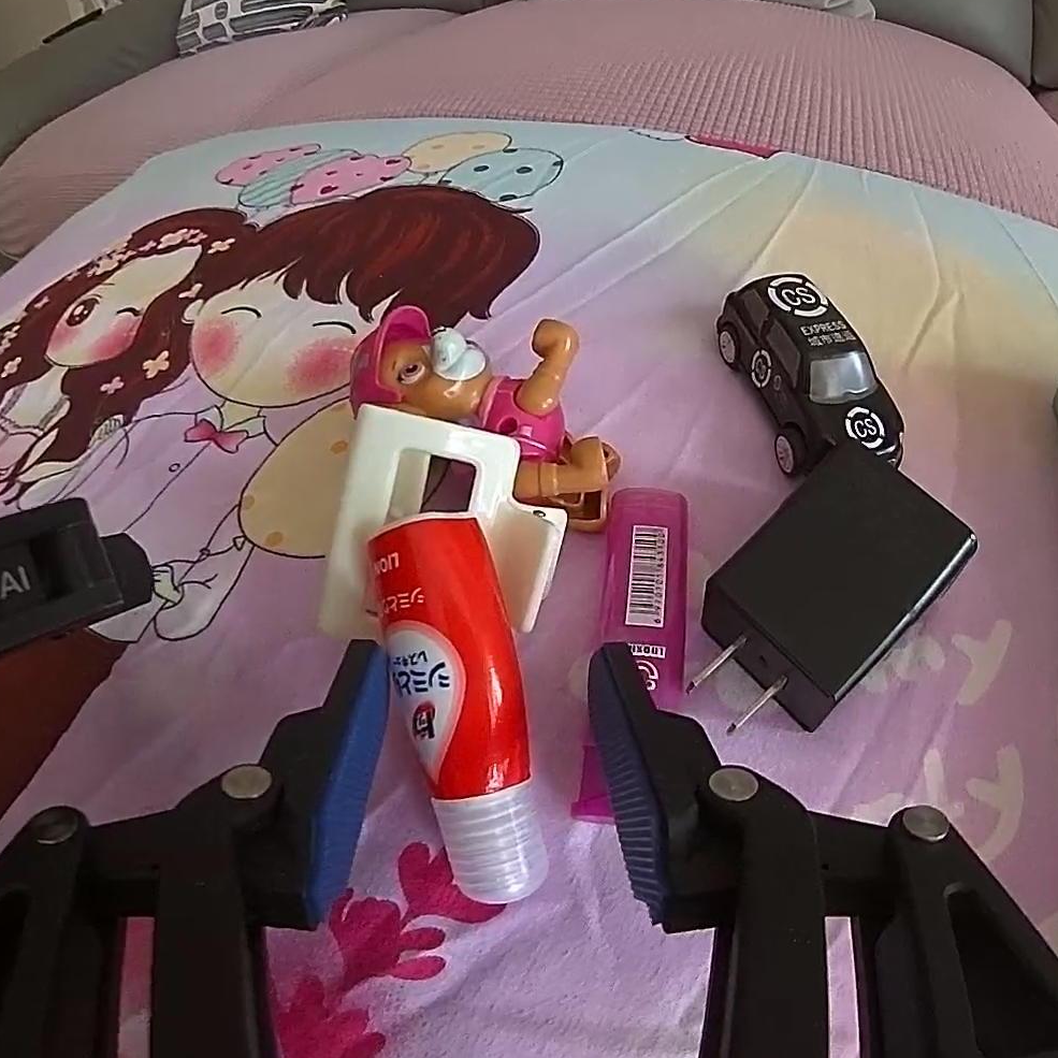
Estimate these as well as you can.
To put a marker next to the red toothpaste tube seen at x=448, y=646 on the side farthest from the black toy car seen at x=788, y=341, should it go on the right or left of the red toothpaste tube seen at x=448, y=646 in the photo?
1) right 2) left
2
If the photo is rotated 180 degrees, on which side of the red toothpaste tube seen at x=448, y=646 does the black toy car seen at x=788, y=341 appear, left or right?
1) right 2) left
2
